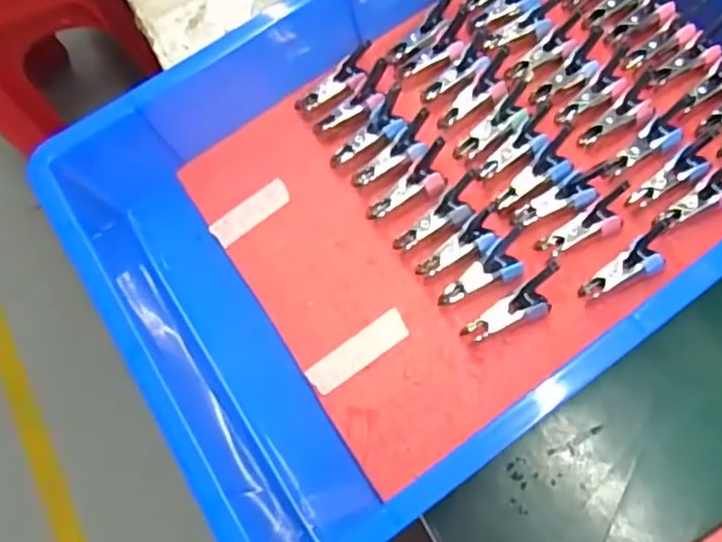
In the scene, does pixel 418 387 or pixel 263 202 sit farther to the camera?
pixel 263 202

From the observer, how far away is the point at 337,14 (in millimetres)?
432

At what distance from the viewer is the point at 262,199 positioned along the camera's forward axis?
0.443 m

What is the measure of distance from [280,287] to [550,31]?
0.250m

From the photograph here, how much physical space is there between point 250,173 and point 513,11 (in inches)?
8.42

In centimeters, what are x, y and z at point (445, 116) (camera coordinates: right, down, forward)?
(5.7, -10.4, 42.1)

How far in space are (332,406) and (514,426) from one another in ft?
0.382

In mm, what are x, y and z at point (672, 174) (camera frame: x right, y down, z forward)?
(194, -60, 375)

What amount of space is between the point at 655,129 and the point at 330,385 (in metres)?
0.258

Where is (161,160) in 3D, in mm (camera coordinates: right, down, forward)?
(-130, -75, 447)

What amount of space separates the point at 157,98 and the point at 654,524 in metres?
0.386

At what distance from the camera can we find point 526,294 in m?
0.375

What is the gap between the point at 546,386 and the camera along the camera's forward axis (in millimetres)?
314

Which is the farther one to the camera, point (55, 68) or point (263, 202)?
point (55, 68)

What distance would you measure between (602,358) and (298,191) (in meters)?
0.226

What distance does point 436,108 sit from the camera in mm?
424

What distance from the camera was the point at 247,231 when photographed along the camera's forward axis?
438 mm

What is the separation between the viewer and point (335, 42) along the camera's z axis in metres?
0.448

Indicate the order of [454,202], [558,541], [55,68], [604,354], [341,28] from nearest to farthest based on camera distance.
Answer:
[604,354]
[558,541]
[454,202]
[341,28]
[55,68]

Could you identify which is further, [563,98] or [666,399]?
[563,98]

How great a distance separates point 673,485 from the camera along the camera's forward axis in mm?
359

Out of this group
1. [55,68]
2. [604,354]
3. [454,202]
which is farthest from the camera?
[55,68]

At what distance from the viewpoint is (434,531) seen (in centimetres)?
36.8
